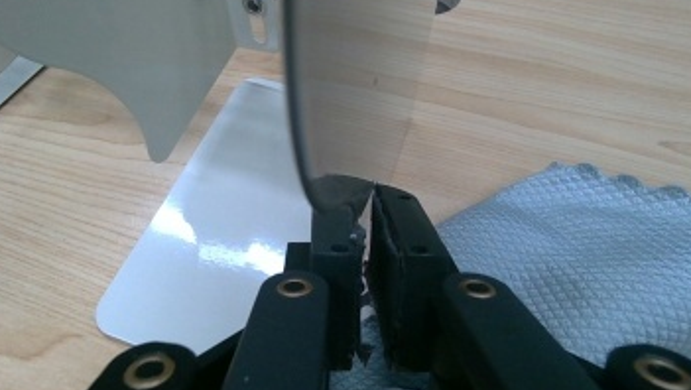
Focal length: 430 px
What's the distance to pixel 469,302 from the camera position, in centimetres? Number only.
7.0
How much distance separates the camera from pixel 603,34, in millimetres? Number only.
247
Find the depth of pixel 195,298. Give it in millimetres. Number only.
154
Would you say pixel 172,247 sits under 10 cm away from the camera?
No.
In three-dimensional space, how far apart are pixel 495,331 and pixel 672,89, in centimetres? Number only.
22.6
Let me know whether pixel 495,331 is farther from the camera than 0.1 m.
No.
